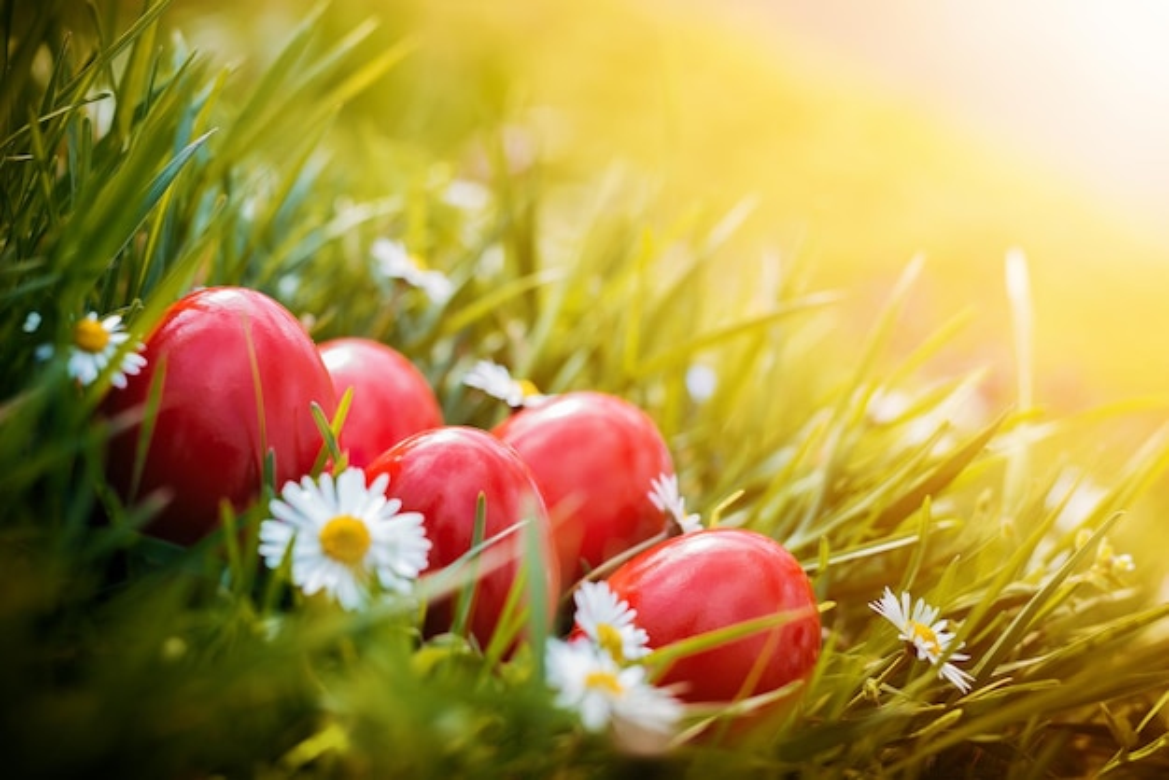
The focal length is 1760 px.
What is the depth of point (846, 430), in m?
0.412
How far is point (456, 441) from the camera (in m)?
0.337
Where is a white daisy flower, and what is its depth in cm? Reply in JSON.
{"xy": [344, 536], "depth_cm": 30.3}
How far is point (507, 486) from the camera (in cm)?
33.5
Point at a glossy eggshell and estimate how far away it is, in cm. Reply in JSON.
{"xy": [219, 407], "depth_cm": 32.7}
